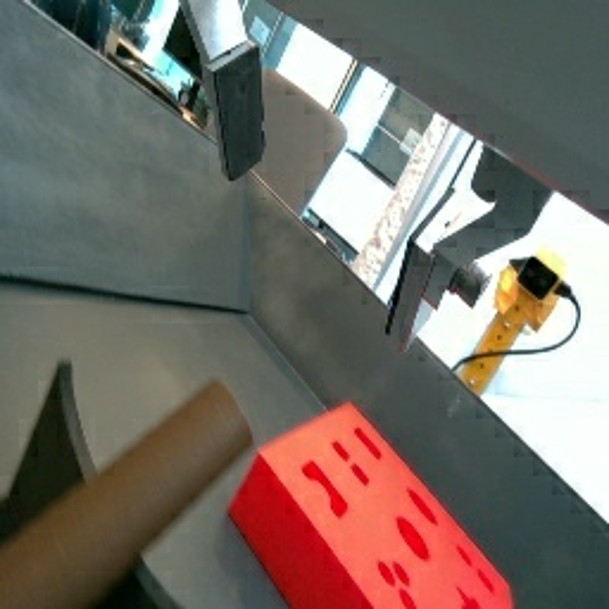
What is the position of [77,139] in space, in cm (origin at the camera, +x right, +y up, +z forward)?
(-22.9, 12.9, 38.3)

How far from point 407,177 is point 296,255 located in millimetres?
209

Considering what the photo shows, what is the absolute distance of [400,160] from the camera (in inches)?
125.09

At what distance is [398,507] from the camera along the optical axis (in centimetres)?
36.3

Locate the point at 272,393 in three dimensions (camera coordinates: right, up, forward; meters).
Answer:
(-0.033, -0.088, 0.487)

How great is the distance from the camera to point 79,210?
1.228 feet

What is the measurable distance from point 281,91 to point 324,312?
83.2 centimetres

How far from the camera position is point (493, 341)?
0.545m

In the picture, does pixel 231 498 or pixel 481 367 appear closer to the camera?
pixel 231 498

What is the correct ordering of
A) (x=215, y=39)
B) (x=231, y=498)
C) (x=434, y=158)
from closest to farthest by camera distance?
(x=215, y=39)
(x=231, y=498)
(x=434, y=158)

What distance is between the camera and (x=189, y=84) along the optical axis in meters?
3.126

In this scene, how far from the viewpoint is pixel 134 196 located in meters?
0.439

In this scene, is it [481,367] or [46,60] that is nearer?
[46,60]

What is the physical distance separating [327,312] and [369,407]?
12.7cm

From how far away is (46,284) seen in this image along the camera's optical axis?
0.344 m

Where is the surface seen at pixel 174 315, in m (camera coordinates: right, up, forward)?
(-0.154, -0.010, 0.465)

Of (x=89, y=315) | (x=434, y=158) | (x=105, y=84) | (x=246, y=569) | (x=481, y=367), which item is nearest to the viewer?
(x=246, y=569)

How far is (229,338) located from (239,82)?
39.2cm

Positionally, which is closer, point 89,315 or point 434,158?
point 89,315

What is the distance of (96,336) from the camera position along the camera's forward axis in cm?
34.2

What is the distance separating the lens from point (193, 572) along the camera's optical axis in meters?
0.241

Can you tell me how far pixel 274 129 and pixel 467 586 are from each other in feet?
3.506

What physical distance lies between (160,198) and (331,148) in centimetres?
74.5
